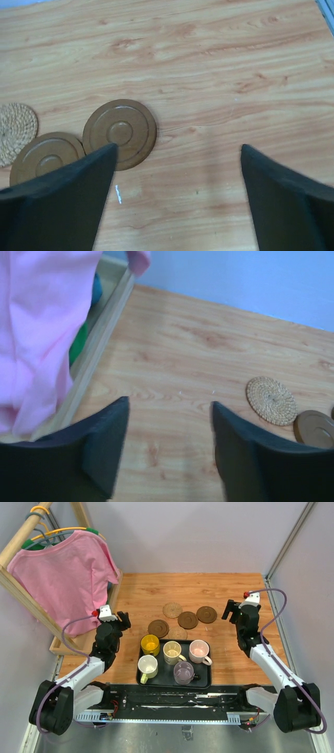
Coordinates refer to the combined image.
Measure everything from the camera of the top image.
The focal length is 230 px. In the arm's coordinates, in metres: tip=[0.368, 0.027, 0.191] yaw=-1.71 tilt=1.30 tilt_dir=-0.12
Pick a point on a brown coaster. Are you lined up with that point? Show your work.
Brown coaster: at (121, 130)
Going straight down, the gripper lands at: (193, 189)
Gap right in the image ≈ -0.105 m
Gap up in the image ≈ 0.085 m
Image right, in the arm's axes = (cos(yaw), sin(yaw)) = (cos(-1.71), sin(-1.71)) = (-0.139, -0.990)
Image up, in the arm's axes = (-sin(yaw), cos(yaw)) = (0.990, -0.139)
Move = gap right * image right + gap up * image up = -0.105 * (-0.139, -0.990) + 0.085 * (0.990, -0.139) = (0.099, 0.092) m
Goal = tip + move = (0.368, 0.027) + (0.099, 0.092) = (0.467, 0.119) m
Distance to move = sqrt(0.099^2 + 0.092^2) = 0.135 m
Lined up (within 0.02 m)? 0.135 >= 0.02, so no
